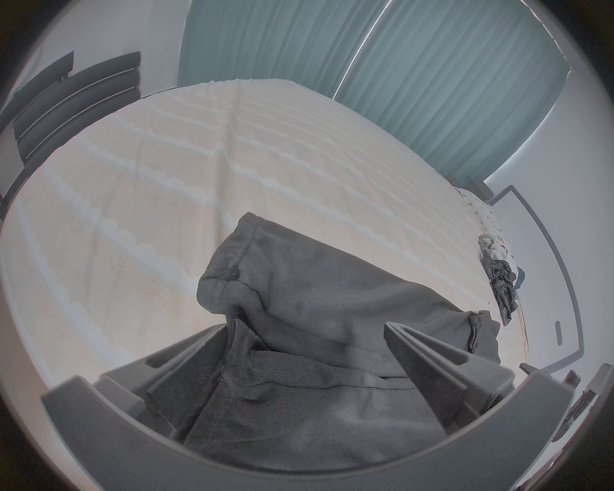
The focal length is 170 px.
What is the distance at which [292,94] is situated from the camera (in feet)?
1.802

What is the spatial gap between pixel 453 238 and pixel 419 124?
4.368 feet

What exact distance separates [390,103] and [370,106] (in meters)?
0.175

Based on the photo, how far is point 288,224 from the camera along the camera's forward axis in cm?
17.8

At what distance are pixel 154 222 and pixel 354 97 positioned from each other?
1606 millimetres

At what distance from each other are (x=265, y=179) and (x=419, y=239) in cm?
29.3

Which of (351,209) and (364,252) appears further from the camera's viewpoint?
(351,209)

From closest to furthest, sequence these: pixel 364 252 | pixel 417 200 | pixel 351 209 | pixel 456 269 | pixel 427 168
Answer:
pixel 364 252
pixel 351 209
pixel 456 269
pixel 417 200
pixel 427 168

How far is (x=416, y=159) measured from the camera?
812 millimetres

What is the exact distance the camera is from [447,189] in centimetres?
79.9

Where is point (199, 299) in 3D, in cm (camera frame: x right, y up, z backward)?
(-7.7, -3.9, -10.6)

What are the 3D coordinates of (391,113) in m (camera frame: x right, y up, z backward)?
(0.718, 1.107, -1.067)

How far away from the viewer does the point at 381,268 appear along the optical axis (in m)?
0.200

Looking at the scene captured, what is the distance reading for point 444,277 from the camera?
0.849ft

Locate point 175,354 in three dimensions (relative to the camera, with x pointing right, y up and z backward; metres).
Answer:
(-0.053, -0.045, -0.049)

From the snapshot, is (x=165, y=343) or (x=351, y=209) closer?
(x=165, y=343)

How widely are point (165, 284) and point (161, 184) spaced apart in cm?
11.2

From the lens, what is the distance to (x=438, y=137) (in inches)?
42.33

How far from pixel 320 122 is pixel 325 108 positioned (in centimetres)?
26.8

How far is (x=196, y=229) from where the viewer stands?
0.131 metres

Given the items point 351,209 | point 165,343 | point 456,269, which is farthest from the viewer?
point 456,269

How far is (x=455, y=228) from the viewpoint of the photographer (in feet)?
1.505

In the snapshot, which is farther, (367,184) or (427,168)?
(427,168)
